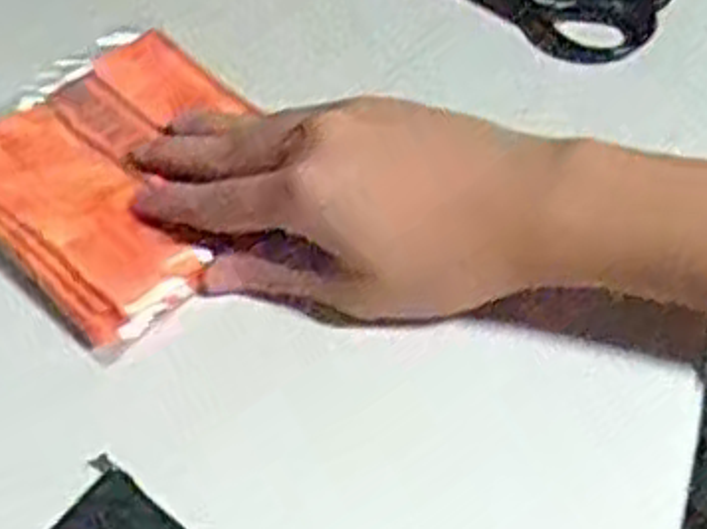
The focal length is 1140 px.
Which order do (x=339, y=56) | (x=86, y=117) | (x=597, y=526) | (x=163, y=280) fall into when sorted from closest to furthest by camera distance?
1. (x=597, y=526)
2. (x=163, y=280)
3. (x=86, y=117)
4. (x=339, y=56)

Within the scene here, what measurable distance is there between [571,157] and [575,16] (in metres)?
0.161

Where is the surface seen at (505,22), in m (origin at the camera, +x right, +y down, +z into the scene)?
(0.073, -0.115, 0.549)

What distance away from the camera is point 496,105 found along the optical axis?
1.756 feet

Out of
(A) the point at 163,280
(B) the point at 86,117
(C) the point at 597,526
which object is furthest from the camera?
(B) the point at 86,117

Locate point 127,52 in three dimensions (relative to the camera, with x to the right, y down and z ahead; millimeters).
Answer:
(-102, -96, 523)

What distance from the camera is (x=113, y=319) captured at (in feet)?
1.424

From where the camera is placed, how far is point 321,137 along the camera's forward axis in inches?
16.17

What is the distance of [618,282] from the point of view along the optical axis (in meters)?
0.403

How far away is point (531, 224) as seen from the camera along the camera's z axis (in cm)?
40.4

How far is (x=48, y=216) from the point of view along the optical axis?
45.9cm

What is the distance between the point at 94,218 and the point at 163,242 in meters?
0.030

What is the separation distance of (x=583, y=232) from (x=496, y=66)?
0.162 metres

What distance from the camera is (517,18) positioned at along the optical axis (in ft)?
1.801

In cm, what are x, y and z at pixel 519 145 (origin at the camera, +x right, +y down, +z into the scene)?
(5.9, -4.2, 40.6)

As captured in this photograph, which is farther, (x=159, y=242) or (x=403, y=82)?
(x=403, y=82)

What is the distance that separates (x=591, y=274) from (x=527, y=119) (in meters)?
0.136

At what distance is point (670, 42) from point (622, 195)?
0.160 metres

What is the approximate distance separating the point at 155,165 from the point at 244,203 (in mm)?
61

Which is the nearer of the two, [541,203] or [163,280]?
[541,203]

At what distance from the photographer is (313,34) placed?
565mm

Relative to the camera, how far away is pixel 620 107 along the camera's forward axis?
0.511m

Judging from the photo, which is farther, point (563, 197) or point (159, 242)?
point (159, 242)
